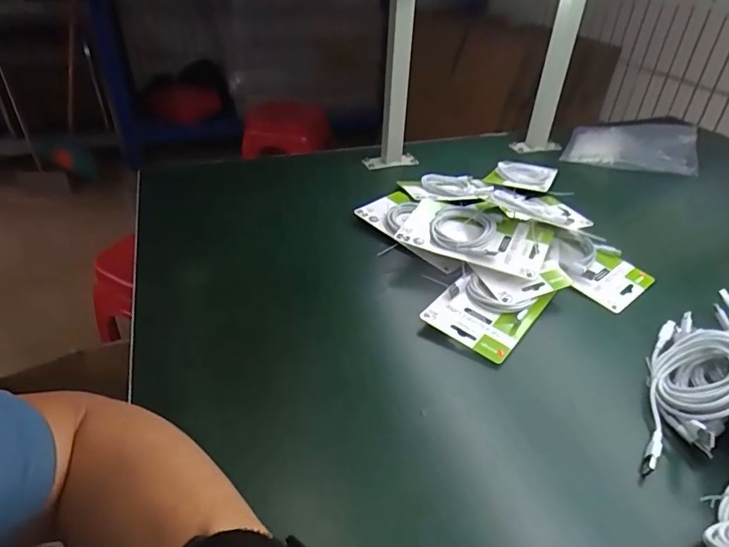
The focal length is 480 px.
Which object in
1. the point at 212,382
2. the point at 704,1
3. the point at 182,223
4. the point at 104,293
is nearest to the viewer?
the point at 212,382

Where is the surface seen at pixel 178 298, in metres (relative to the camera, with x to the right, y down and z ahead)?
(-0.234, 0.031, 0.606)

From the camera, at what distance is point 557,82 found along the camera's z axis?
845mm

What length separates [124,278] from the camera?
3.371ft

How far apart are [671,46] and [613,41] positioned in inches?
7.65

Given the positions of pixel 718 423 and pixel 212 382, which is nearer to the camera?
pixel 718 423

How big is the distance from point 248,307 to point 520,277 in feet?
1.101

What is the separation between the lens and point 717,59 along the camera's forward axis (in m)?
1.442

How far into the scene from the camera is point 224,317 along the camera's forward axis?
0.621 metres

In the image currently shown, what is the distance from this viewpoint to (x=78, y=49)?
2.159 meters

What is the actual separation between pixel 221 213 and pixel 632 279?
26.43 inches

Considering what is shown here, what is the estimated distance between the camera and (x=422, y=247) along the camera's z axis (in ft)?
1.979

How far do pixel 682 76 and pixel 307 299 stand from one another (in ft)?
5.203

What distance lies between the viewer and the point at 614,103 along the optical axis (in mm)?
1782

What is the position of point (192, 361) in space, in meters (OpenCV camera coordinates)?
(-0.234, 0.120, 0.658)

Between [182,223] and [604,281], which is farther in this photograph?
[182,223]

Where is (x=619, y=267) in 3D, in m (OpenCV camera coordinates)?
(0.329, -0.008, 0.623)

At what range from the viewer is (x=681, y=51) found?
1527mm

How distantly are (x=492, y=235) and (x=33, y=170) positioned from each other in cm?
233.4

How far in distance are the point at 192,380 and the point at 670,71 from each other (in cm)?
173.8

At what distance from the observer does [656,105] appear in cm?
163.7

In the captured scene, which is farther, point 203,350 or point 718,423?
point 203,350

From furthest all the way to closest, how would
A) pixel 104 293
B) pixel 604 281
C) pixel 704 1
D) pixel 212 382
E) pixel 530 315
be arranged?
pixel 704 1
pixel 104 293
pixel 212 382
pixel 604 281
pixel 530 315
